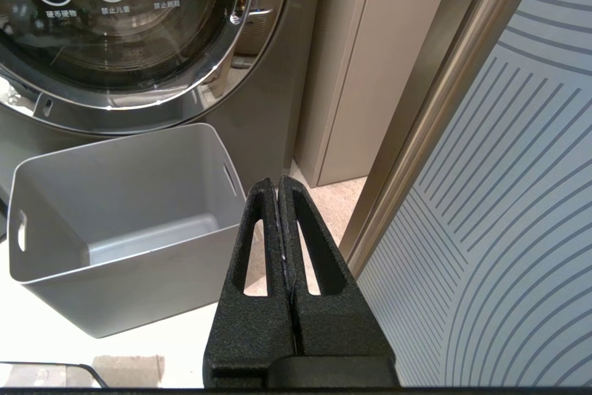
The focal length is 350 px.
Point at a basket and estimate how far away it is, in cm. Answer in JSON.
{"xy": [113, 297], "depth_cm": 58.6}
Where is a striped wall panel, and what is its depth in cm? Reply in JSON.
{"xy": [497, 231], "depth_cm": 31.1}
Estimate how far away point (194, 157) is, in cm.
73.8
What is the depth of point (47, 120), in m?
0.59
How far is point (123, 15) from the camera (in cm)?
51.1
